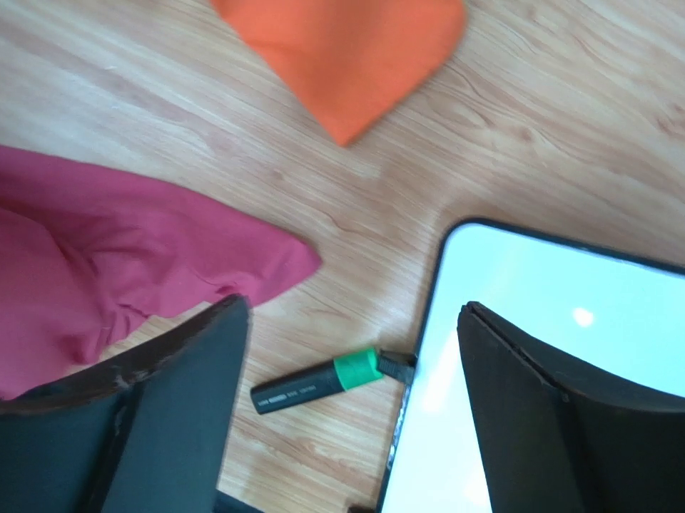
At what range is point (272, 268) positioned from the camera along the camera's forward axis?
0.345 metres

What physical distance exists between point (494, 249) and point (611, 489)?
0.773ft

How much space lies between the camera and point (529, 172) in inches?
13.05

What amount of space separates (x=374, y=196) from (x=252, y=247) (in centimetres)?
9.9

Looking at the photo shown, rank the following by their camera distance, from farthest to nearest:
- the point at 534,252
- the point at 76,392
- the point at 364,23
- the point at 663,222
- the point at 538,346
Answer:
the point at 663,222
the point at 364,23
the point at 534,252
the point at 538,346
the point at 76,392

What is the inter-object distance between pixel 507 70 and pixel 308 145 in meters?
0.151

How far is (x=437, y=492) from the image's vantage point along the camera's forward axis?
1.079 feet

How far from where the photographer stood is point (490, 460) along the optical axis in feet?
0.358

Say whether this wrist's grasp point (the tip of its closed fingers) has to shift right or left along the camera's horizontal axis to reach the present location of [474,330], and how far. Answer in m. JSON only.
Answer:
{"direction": "right", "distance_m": 0.033}

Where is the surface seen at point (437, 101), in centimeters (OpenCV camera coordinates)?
(6.9, -11.1, 32.7)

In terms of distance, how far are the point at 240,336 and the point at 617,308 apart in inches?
8.16

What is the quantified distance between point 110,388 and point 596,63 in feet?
1.182

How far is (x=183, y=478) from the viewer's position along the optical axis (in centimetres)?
9.7

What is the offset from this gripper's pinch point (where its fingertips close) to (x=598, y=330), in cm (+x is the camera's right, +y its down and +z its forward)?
(14.0, 2.4, 10.2)

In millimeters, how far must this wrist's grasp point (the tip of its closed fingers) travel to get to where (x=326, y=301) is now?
209

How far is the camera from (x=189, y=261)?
1.135 feet

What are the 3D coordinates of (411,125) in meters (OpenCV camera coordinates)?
(0.050, -0.095, 0.331)

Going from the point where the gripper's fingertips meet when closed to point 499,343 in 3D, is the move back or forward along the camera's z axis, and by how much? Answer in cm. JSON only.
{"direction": "back", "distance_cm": 4.7}

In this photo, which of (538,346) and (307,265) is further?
(307,265)

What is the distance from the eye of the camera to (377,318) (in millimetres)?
356

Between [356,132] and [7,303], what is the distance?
0.897ft

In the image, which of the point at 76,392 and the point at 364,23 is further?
the point at 364,23

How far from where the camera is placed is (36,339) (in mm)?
341

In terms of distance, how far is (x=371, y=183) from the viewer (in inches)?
13.39

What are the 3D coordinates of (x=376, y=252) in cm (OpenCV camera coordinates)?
(2.6, -0.3, 34.8)

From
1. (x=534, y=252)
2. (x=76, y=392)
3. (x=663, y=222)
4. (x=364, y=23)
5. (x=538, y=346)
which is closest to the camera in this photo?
(x=76, y=392)

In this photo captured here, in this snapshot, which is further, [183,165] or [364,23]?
[183,165]
